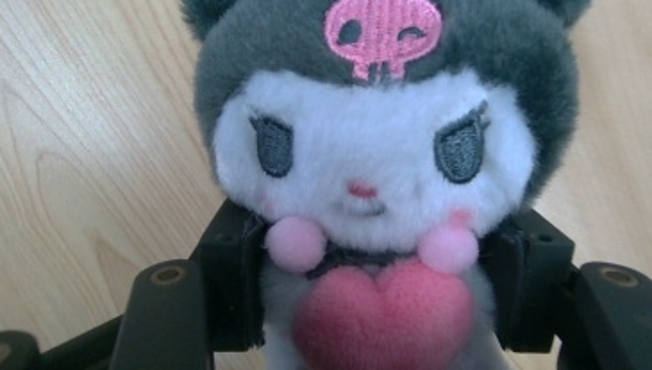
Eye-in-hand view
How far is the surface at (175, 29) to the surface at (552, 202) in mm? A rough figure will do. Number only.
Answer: 170
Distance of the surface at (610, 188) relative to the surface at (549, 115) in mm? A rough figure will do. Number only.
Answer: 125
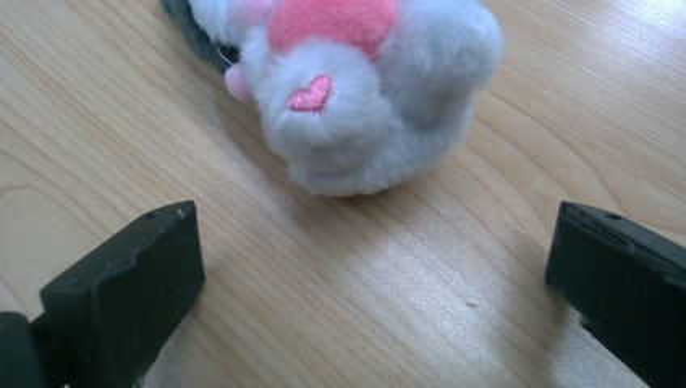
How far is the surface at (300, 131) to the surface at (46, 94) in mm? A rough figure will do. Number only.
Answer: 121
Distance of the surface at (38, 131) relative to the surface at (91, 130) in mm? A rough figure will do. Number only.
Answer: 18
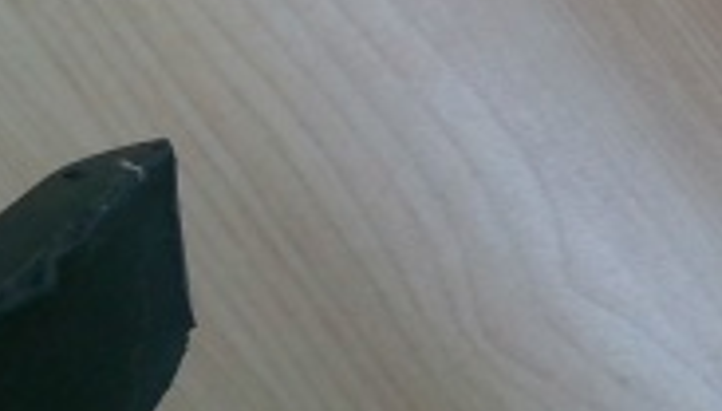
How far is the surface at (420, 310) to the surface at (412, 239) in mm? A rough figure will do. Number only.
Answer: 18
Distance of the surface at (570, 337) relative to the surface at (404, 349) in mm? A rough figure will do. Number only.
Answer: 42
